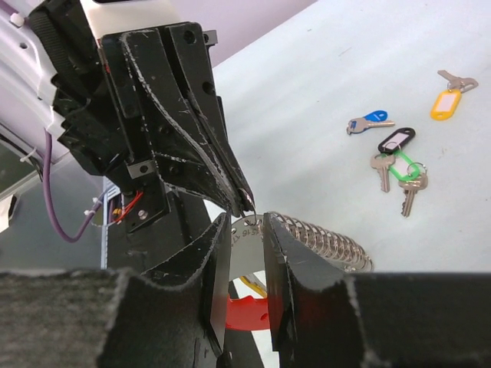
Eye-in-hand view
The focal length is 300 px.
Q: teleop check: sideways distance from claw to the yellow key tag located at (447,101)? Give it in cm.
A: Estimate: 22.7 centimetres right.
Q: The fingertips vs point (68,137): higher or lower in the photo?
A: In the photo, the fingertips appear lower than point (68,137).
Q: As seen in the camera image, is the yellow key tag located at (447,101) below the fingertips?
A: No.
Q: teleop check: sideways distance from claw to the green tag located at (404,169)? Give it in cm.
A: Estimate: 16.2 centimetres right.
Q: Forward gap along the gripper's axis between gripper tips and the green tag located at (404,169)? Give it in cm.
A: About 12.6 centimetres, forward only.
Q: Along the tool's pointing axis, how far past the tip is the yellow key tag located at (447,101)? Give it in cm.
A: It's 20.5 centimetres.
